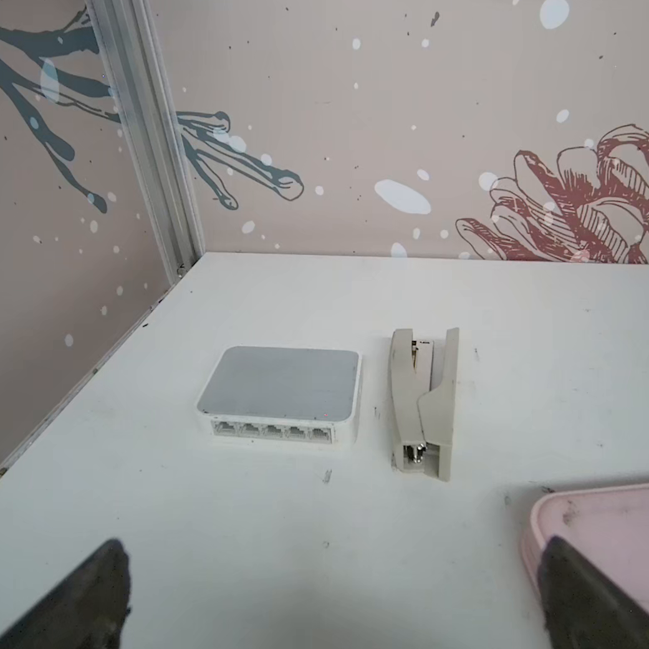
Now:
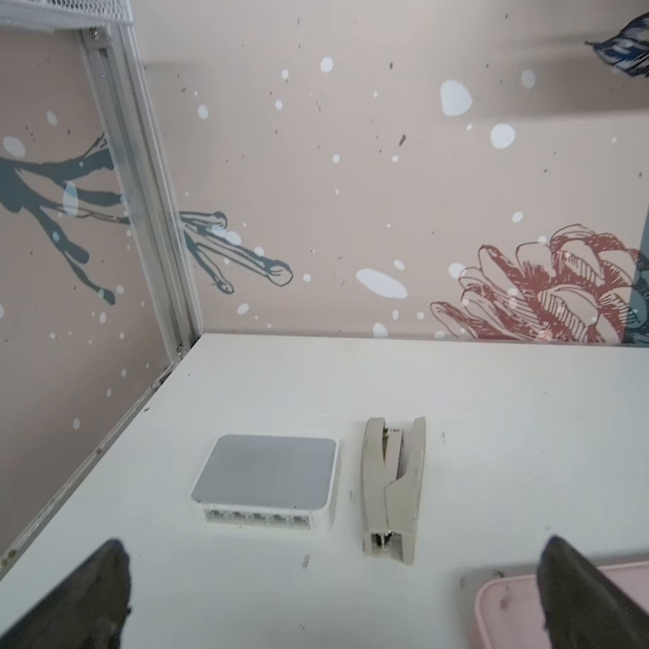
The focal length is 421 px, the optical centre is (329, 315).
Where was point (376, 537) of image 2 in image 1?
[408, 449]
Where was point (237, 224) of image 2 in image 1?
[241, 127]
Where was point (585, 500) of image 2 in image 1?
[642, 417]
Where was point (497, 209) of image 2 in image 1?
[540, 106]
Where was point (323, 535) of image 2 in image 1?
[347, 449]
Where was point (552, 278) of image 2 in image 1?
[595, 190]
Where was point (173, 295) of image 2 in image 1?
[171, 210]
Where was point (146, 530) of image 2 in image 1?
[146, 445]
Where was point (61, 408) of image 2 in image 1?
[50, 321]
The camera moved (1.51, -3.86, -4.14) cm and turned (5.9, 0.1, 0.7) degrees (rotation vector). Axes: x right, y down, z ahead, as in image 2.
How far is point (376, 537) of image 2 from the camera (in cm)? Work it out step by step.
Match in image 1: (408, 449)
Lens distortion: small, but non-square pixels can throw off triangulation
Depth: about 27.4 cm
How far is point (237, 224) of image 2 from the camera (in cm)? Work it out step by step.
Match in image 1: (241, 127)
Lens distortion: small, but non-square pixels can throw off triangulation
Depth: about 52.0 cm
